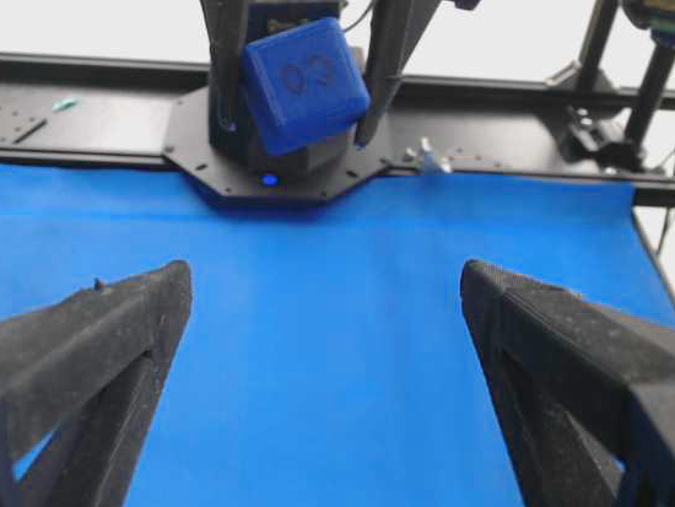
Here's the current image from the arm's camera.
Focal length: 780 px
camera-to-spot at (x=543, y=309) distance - 12.2cm.
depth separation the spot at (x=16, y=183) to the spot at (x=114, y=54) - 15.0cm.
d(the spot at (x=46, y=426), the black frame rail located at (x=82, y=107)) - 66.8cm.
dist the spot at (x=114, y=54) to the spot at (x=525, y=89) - 41.1cm.
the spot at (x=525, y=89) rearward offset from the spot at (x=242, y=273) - 20.6cm.
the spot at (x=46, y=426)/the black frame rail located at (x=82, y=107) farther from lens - The black frame rail located at (x=82, y=107).
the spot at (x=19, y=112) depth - 70.7cm.
